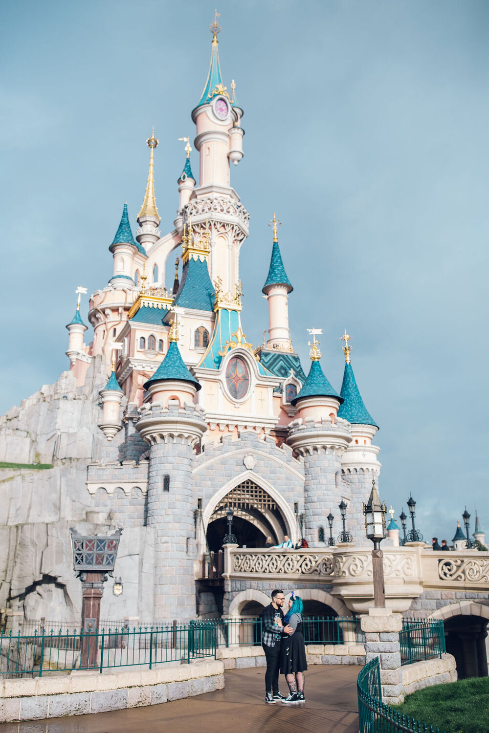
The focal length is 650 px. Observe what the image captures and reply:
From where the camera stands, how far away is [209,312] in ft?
118

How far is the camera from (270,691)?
9758 mm

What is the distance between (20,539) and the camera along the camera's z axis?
84.1 feet

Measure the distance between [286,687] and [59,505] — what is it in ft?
57.5

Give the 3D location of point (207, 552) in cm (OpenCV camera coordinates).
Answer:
(-147, 743, 2592)

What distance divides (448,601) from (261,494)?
12.3 m

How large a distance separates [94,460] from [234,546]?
9831 mm

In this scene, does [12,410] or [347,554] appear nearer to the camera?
[347,554]

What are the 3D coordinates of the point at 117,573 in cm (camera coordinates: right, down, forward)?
(-449, 734, 2302)

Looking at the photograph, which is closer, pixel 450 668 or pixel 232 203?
pixel 450 668

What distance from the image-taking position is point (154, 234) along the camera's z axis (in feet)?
178

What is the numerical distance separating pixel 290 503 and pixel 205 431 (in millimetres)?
4763

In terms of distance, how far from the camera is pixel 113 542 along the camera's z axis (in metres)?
12.7

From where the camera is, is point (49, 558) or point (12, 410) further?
point (12, 410)

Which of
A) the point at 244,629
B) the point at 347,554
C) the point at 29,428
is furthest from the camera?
the point at 29,428

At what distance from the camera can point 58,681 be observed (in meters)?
9.43

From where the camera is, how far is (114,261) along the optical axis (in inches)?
2019

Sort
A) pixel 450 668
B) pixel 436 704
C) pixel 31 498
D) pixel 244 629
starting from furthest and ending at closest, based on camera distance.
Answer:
1. pixel 31 498
2. pixel 244 629
3. pixel 450 668
4. pixel 436 704

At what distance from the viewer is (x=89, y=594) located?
12.3 m

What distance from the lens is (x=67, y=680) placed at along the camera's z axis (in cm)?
946

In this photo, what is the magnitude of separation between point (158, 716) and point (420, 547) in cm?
845

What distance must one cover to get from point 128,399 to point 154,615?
14.7 m

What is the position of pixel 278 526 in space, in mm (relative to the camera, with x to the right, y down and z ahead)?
(1487, 6987, 28469)
